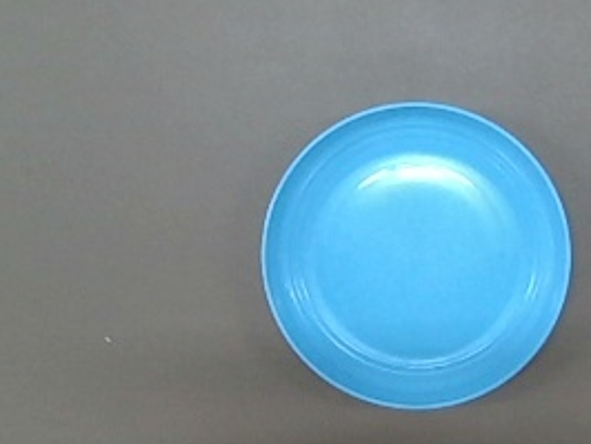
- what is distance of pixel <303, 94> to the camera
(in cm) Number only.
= 57.5
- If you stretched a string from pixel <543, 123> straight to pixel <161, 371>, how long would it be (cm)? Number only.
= 30.8
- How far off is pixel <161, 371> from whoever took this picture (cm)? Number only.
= 60.5
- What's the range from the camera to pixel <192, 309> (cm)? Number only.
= 59.8
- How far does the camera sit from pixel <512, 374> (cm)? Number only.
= 53.9
